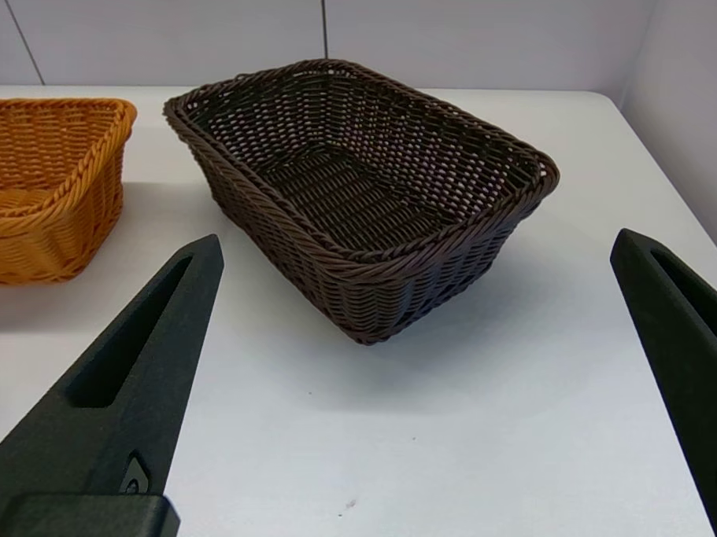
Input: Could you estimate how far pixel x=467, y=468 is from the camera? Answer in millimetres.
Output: 271 millimeters.
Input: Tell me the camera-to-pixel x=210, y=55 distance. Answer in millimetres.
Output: 653 millimeters.
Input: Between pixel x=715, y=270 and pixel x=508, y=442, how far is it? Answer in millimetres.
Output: 236 millimeters.
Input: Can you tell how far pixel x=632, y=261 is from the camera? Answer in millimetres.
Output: 110 millimeters.
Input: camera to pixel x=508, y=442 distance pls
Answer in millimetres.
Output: 281 millimeters.
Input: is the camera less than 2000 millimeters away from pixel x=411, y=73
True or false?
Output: True.
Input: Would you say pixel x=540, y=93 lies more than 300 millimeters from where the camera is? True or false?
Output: True.
